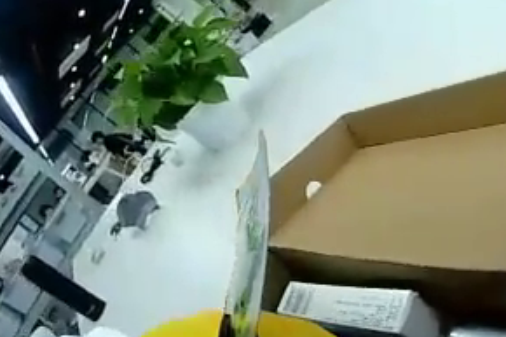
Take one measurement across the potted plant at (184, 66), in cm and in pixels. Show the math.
True size ~ 26.1 cm
Endpoints: (170, 129), (195, 20)
Apparent size = sqrt((195 - 170)**2 + (129 - 20)**2) = 112 px
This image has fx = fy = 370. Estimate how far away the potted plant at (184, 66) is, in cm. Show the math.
Depth = focal length * true size / apparent size = 370 * 26.1 / 112 = 86.2 cm
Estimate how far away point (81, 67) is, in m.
5.606
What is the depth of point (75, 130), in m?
5.648
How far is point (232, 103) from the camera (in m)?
0.882
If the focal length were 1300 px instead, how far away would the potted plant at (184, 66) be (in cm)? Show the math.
Depth = focal length * true size / apparent size = 1300 * 26.1 / 112 = 302.9 cm
